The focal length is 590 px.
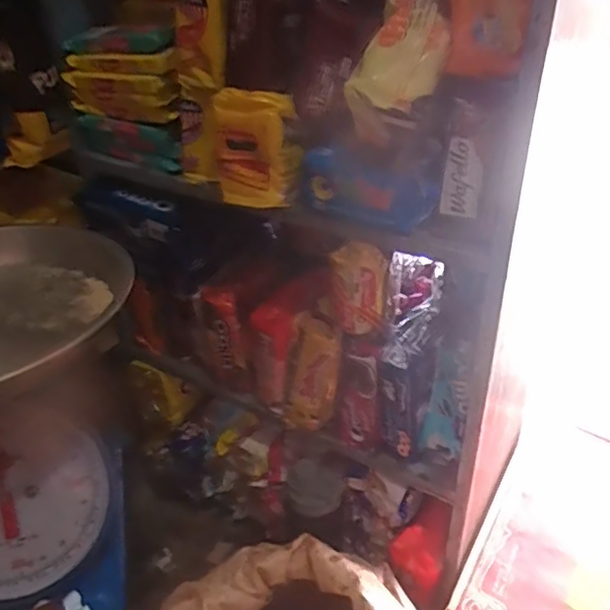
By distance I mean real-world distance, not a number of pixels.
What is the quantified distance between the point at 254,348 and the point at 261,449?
0.21 meters

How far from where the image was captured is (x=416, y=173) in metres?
0.50

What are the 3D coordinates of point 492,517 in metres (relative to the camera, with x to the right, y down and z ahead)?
(0.257, 0.290, 0.804)

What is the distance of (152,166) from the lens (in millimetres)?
698

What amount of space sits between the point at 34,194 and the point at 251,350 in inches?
17.75

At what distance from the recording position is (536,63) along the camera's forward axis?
1.331 ft

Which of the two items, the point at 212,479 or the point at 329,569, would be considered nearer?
the point at 329,569

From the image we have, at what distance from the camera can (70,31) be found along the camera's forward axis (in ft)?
2.11

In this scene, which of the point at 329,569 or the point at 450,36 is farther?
the point at 329,569

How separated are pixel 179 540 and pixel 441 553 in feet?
1.65

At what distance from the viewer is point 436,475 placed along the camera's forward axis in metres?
0.69

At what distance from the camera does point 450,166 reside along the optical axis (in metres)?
0.49

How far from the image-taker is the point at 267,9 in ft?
1.70

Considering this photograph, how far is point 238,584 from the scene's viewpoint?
59.6cm

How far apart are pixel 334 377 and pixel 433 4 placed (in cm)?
40.9

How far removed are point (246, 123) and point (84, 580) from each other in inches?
19.91

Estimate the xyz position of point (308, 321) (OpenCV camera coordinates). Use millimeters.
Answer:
(4, 19, 691)

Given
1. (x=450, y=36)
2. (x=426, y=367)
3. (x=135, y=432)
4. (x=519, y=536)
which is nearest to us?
(x=450, y=36)

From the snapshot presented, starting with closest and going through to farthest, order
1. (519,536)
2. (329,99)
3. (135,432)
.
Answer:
(329,99) → (519,536) → (135,432)

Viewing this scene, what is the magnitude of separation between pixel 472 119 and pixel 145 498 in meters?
0.82

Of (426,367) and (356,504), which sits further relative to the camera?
(356,504)

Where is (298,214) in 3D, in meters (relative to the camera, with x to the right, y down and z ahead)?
(-0.007, -0.094, 0.613)

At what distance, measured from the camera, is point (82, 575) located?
2.047 feet
